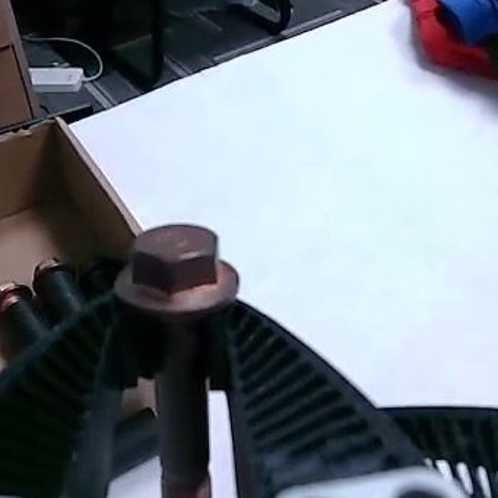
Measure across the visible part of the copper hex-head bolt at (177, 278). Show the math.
Actual span ≈ 1.7 cm
Endpoints: (177, 225), (177, 314)
Span in pixels = 314 − 225 = 89 px
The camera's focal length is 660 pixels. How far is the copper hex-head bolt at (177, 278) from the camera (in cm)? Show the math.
Distance = focal length × actual span ÷ span in pixels = 660 × 1.7 ÷ 89 = 12.6 cm
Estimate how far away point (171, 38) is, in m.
2.035
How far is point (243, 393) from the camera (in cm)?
9.8
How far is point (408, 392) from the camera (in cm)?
27.5
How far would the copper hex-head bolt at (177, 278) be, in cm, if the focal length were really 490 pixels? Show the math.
Distance = focal length × actual span ÷ span in pixels = 490 × 1.7 ÷ 89 = 9.4 cm
